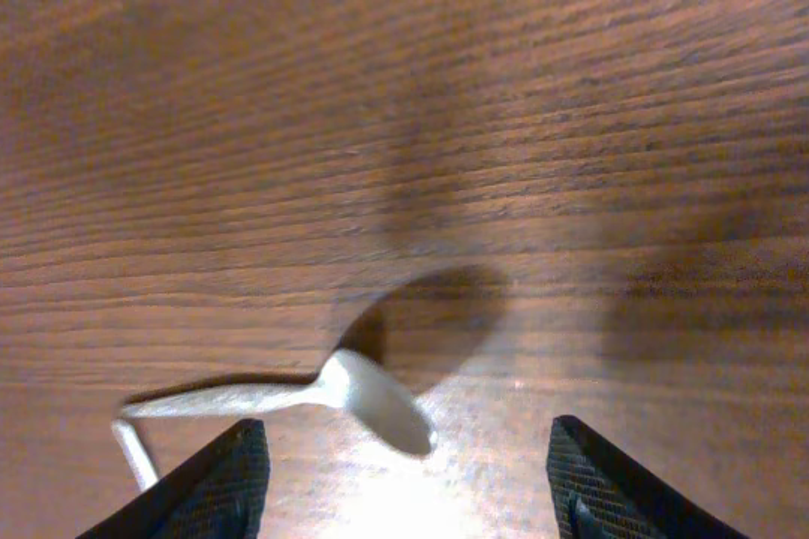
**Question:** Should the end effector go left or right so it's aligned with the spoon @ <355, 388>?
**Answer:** For the spoon @ <355, 388>, it's left.

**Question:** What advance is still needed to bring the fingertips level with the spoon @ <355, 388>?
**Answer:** That'd be 0.033 m.

